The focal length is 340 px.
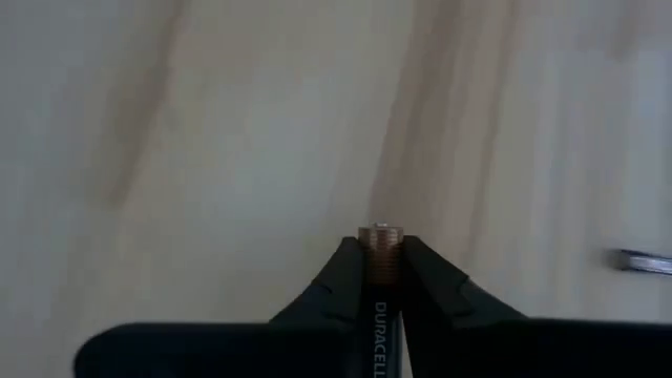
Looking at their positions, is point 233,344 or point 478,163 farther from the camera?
point 478,163

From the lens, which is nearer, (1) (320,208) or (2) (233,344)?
(2) (233,344)

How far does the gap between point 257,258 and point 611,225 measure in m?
0.164

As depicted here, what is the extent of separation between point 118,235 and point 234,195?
0.175 feet

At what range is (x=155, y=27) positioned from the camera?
0.165 meters

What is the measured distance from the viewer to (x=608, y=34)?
0.174m

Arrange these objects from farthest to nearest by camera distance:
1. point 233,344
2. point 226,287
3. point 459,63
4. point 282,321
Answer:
point 459,63, point 226,287, point 282,321, point 233,344

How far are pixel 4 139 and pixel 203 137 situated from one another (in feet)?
0.291

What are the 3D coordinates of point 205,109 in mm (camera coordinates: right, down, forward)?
(-63, -38, 159)

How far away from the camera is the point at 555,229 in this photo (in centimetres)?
15.7

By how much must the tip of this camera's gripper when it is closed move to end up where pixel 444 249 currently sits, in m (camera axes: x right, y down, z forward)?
(0.037, 0.007, 0.044)

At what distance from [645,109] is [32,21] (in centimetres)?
30.2

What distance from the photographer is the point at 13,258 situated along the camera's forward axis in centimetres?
14.5

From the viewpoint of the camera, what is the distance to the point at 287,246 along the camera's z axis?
151 millimetres

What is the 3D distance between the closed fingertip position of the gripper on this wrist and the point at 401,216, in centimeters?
5.0

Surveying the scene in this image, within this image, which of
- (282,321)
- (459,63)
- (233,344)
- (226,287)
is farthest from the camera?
(459,63)

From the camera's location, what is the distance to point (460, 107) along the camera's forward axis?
0.164m

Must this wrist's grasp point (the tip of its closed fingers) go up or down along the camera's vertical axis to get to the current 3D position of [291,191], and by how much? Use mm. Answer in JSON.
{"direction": "up", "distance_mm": 18}

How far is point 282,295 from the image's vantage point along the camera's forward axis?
0.484 ft

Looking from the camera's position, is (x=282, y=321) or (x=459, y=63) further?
(x=459, y=63)

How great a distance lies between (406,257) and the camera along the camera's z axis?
0.088m

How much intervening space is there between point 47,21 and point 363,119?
0.159 m

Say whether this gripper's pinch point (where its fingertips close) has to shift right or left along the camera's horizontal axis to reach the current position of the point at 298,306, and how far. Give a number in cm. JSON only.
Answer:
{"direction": "left", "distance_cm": 1.8}

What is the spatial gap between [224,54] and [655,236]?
0.221 metres

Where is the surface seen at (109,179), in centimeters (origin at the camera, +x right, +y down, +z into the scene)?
(-10.3, -0.6, 15.2)

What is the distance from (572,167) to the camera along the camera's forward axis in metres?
0.162

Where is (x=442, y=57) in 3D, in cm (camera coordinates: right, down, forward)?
(5.1, -6.6, 16.8)
